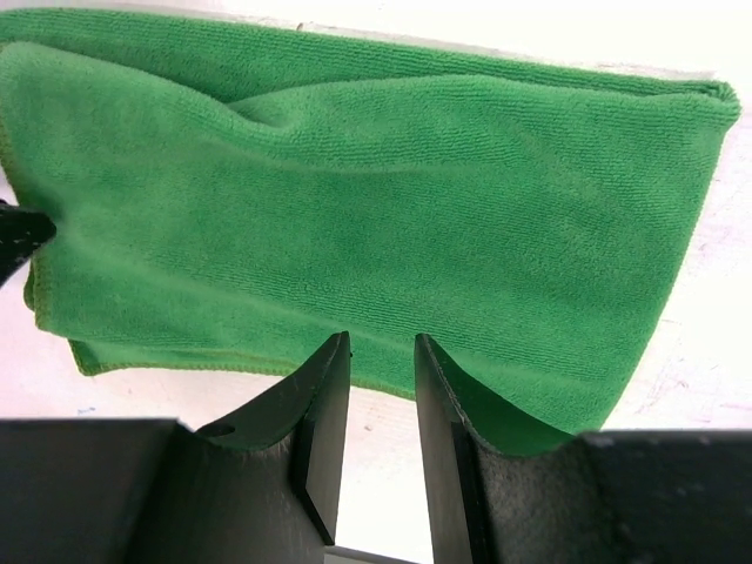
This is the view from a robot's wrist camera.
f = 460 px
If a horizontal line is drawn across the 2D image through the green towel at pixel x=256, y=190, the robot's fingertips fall below it.
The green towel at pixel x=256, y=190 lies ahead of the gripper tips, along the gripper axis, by 6.7 cm.
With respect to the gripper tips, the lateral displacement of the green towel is 5.0 cm to the left.
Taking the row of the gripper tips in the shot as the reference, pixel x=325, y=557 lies below it.
